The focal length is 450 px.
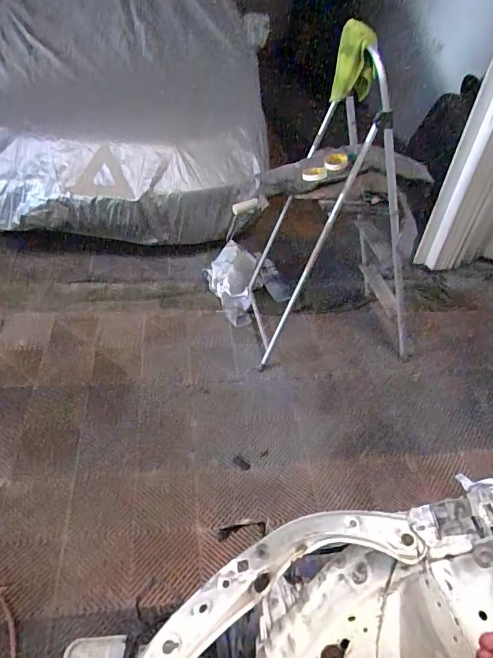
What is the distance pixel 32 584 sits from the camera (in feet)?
4.199

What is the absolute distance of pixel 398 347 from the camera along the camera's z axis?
188.8 cm

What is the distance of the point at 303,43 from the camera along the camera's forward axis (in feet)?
5.710

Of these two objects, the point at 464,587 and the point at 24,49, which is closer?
the point at 464,587

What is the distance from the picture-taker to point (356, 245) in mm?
2063

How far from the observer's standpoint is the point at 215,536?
4.580ft

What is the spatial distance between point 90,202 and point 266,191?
87.1 centimetres

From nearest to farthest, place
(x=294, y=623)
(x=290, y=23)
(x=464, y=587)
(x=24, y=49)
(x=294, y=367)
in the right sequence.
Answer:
(x=464, y=587) < (x=294, y=623) < (x=290, y=23) < (x=294, y=367) < (x=24, y=49)

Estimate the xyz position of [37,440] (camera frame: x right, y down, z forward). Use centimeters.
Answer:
(-74.4, 39.7, 161.0)

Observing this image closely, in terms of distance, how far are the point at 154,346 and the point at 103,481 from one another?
24.20 inches

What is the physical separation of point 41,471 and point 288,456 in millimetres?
851

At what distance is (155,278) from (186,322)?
0.393m

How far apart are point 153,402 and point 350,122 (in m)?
1.251

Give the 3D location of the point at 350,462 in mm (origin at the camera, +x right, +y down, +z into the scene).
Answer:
(382, 490, 1655)

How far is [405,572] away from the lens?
0.603 metres

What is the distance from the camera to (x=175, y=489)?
1508 mm

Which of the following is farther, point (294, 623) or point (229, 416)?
point (229, 416)

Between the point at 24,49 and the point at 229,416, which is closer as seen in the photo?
the point at 229,416

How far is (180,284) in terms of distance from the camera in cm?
235.7

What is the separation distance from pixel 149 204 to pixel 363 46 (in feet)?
3.552

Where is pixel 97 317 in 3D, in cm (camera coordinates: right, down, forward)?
(-68.8, -5.2, 208.9)

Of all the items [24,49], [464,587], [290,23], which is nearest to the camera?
[464,587]

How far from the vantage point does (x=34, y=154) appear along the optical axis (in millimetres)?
1949
